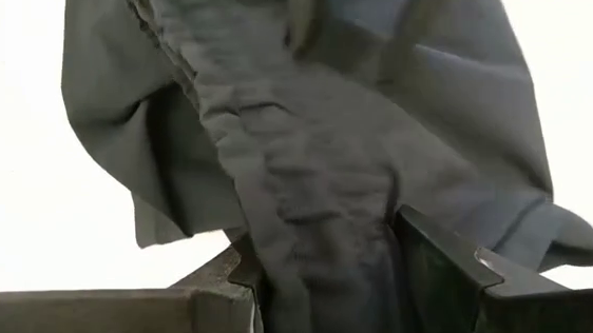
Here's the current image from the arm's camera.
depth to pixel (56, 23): 8.4 inches
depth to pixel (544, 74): 9.5 inches
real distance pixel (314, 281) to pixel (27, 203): 8.2 inches
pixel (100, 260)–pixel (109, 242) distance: 0.4 inches
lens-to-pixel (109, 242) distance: 8.3 inches
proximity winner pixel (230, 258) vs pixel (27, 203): pixel (230, 258)
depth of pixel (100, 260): 8.2 inches
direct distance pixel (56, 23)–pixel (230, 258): 8.8 inches
